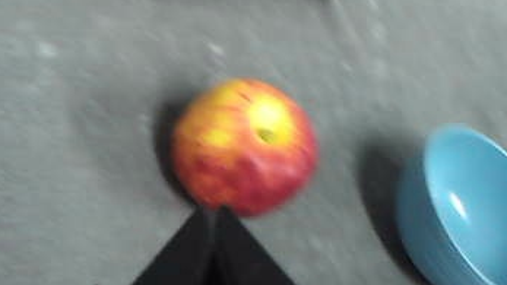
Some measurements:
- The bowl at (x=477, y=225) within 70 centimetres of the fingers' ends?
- Yes.
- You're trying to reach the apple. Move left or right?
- Right.
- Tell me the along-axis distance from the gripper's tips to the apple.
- 19.0 centimetres.
